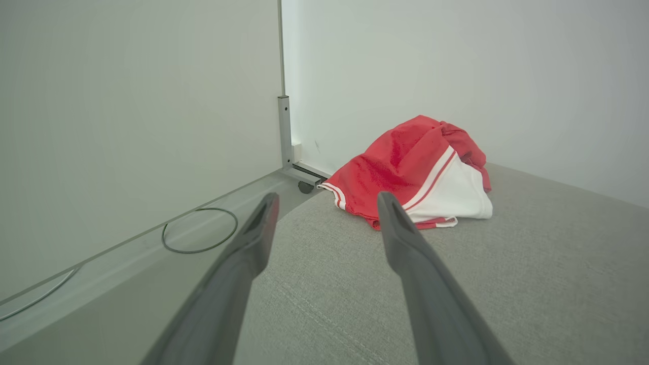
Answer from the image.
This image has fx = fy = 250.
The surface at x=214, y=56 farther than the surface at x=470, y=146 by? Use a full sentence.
Along the optical axis, the surface at x=214, y=56 is offset behind the surface at x=470, y=146 by 13.1 inches.
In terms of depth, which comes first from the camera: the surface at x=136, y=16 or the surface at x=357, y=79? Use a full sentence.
Weighing the surface at x=136, y=16 against the surface at x=357, y=79 for camera distance, the nearer is the surface at x=136, y=16.
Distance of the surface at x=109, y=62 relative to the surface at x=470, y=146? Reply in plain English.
Straight-line distance, the surface at x=470, y=146 to the surface at x=109, y=62: 29.9 inches.
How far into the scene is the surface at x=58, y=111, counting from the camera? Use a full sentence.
In this image, the depth of the surface at x=58, y=111 is roughly 19.0 inches.
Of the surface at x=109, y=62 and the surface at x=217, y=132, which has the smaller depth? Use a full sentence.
Of the surface at x=109, y=62 and the surface at x=217, y=132, the one in front from the camera's view is the surface at x=109, y=62.
